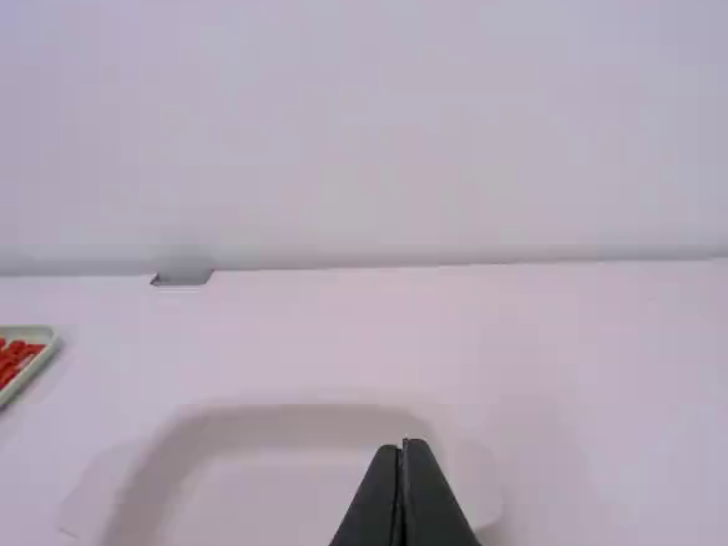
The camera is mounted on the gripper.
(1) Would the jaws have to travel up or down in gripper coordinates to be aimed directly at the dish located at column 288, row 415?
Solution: Down.
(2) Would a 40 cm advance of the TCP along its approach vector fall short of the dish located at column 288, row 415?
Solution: No.
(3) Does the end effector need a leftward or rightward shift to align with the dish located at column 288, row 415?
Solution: Left.
